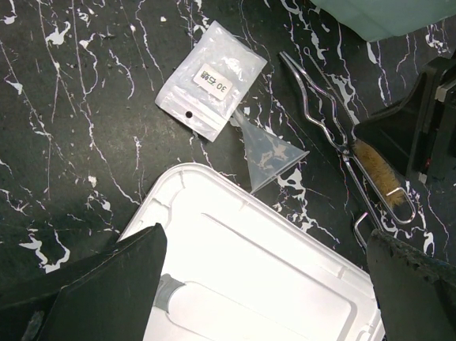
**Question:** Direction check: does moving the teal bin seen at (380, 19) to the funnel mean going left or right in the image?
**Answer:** left

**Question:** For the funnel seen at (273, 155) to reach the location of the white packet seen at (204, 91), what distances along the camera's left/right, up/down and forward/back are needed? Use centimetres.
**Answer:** 6.0 to the left, 5.1 up, 3.6 back

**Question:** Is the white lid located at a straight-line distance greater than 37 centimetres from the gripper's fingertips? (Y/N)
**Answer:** N

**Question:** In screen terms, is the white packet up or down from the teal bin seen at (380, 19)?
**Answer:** down

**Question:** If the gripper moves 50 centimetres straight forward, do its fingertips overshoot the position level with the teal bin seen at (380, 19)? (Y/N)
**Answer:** Y

